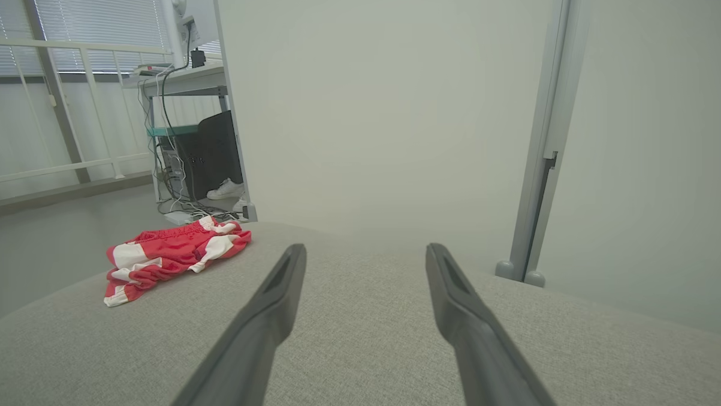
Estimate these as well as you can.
* **camera proximity pixel [68, 369] vs pixel [623, 146]:** pixel [68, 369]
* **distance from camera to pixel [118, 107]:** 2379 millimetres
* **pixel [480, 1] distance from lens:** 604 millimetres
* **distance camera to pixel [521, 261]:** 688 millimetres
* **camera range to pixel [42, 347]:** 297 millimetres
* **pixel [243, 241] z distance from camera:** 506 millimetres
